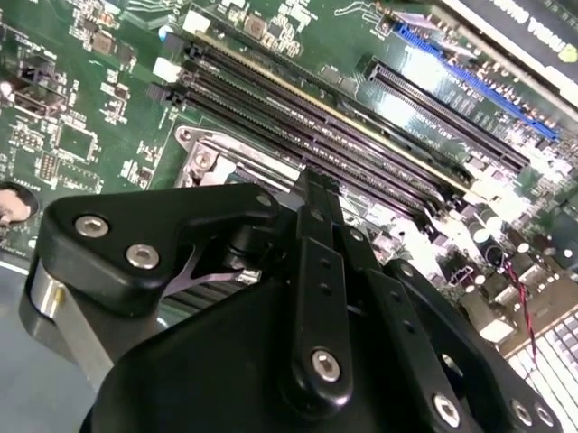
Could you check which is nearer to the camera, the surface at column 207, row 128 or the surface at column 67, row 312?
The surface at column 67, row 312.
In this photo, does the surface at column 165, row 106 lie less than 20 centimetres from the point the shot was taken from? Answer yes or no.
Yes.
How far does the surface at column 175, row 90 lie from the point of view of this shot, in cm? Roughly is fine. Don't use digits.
Fifteen centimetres.
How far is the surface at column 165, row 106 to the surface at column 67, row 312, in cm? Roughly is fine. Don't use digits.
Eleven centimetres.
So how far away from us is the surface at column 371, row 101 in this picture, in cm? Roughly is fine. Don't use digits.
Sixteen centimetres.
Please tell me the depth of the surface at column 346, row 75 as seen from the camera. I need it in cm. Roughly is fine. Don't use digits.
Fifteen centimetres.
